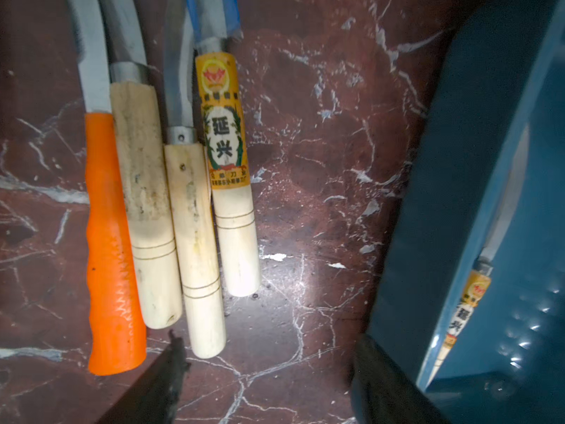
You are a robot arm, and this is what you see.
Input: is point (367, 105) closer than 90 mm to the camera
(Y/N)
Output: N
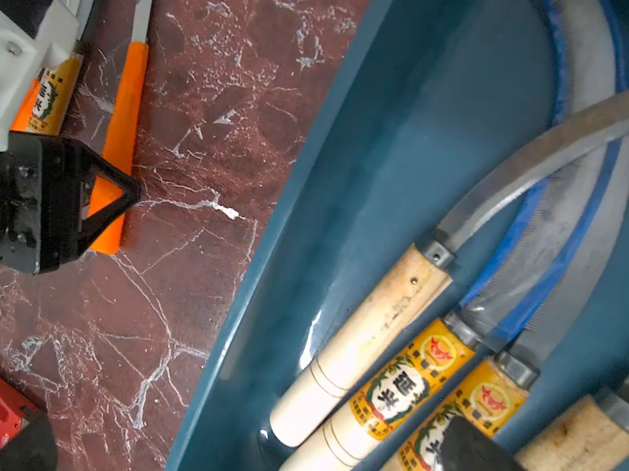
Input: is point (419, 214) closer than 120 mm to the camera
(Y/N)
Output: N
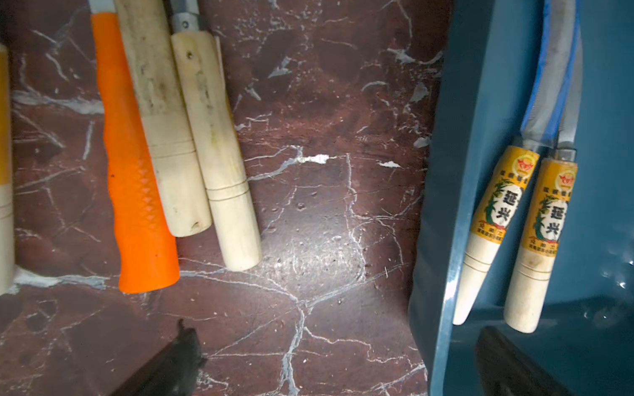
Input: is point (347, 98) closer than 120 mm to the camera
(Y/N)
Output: N
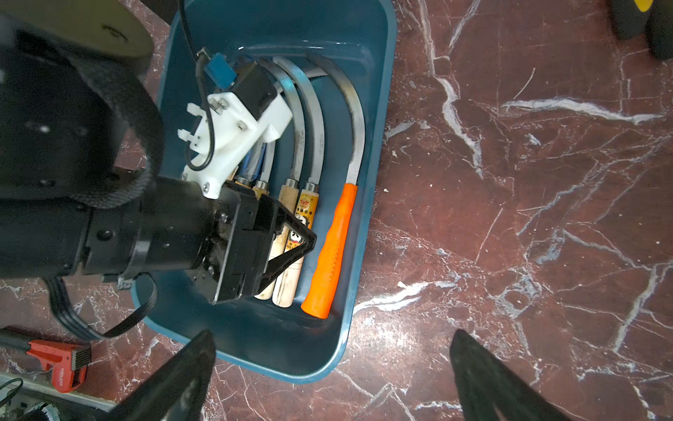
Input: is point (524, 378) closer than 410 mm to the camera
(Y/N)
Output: Y
